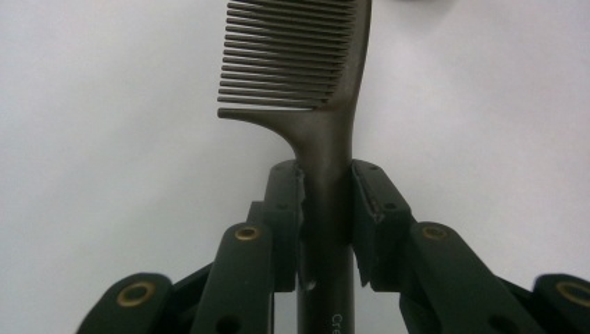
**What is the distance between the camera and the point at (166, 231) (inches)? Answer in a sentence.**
The point at (166, 231) appears at a camera distance of 5.8 in.

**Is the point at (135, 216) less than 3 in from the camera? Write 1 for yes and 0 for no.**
0

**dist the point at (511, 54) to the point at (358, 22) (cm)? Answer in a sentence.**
Going straight from the point at (511, 54) to the point at (358, 22) covers 17.6 cm.

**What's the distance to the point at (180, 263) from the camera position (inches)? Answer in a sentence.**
The estimated depth of the point at (180, 263) from the camera is 5.7 in.

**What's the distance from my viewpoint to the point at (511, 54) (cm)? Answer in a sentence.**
The point at (511, 54) appears at a camera distance of 20.1 cm.

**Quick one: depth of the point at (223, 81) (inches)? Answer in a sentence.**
The camera sees the point at (223, 81) at a depth of 3.3 in.

